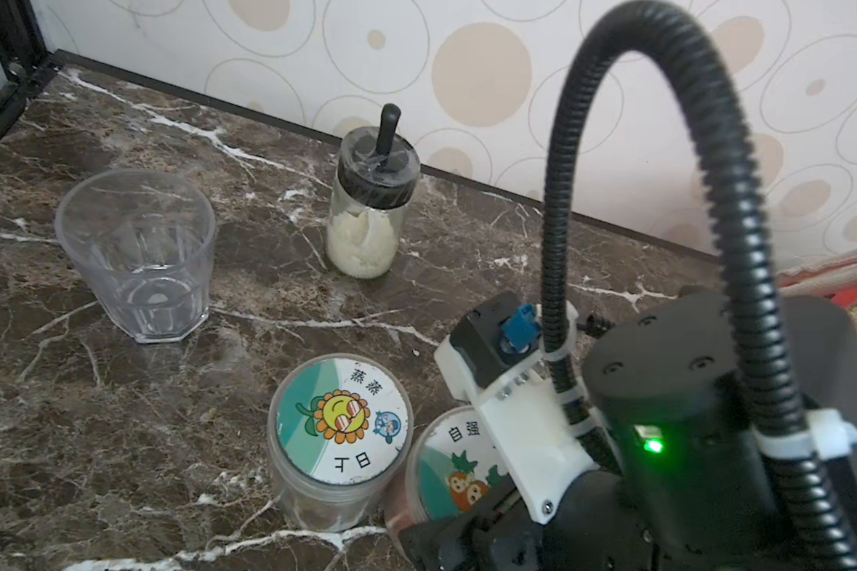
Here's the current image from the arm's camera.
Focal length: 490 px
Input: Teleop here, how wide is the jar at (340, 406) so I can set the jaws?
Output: About 77 mm.
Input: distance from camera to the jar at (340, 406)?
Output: About 290 mm.
